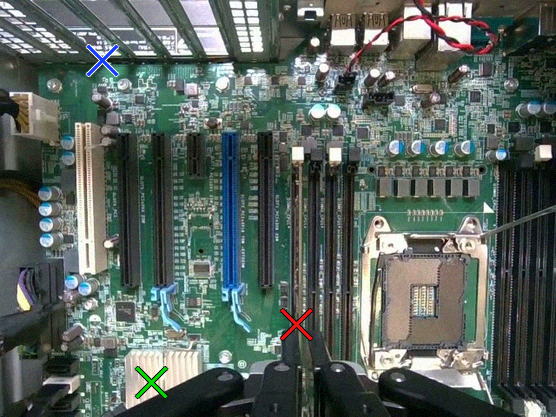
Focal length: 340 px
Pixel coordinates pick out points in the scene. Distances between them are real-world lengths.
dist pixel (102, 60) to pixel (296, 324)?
I get 197 mm.
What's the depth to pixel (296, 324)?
It's about 210 mm away.
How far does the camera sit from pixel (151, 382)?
205 mm, roughly.
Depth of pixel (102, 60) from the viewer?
Maybe 201 mm.
